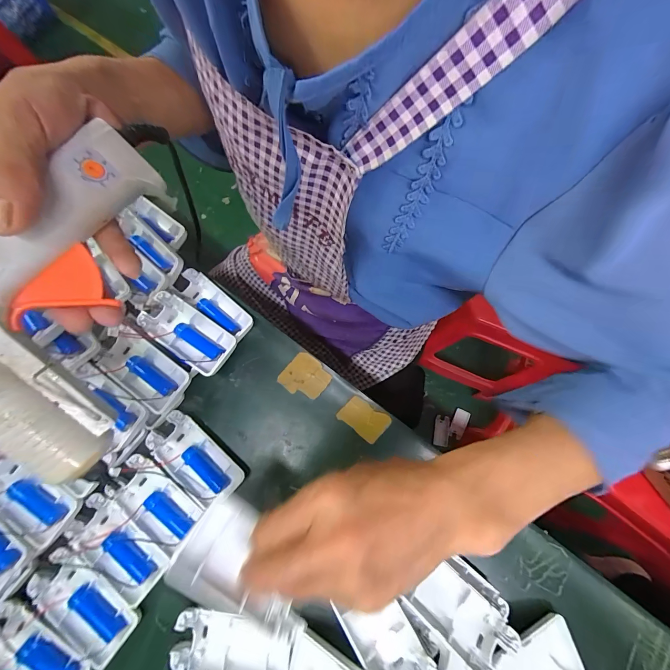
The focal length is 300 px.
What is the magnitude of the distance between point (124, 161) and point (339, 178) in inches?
5.18

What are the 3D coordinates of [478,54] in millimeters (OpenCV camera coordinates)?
(61, -120, 130)

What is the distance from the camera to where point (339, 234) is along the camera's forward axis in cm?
25.5

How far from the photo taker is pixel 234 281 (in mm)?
537

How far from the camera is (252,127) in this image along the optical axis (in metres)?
0.21

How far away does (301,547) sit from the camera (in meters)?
0.15

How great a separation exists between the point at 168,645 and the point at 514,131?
445 millimetres

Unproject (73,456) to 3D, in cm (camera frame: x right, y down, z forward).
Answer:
(-14.9, 6.9, 17.3)

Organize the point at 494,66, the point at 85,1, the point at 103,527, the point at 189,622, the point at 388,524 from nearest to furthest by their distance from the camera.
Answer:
the point at 494,66 < the point at 388,524 < the point at 189,622 < the point at 103,527 < the point at 85,1

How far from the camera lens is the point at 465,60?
133 millimetres

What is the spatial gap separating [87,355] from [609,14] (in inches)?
15.32

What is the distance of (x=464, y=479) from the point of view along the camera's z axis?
0.18m

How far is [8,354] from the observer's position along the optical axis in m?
0.16

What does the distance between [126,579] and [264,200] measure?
13.78 inches

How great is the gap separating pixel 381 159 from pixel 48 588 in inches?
16.89

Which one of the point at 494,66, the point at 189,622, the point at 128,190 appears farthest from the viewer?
the point at 189,622

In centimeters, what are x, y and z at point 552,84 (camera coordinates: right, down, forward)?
(9.0, -10.4, 12.6)

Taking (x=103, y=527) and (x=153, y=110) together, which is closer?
(x=153, y=110)

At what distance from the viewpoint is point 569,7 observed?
112mm

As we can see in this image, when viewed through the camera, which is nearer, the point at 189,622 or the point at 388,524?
the point at 388,524

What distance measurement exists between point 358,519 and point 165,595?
24.0 cm

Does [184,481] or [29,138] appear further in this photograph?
[184,481]

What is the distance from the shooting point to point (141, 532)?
26.4 centimetres
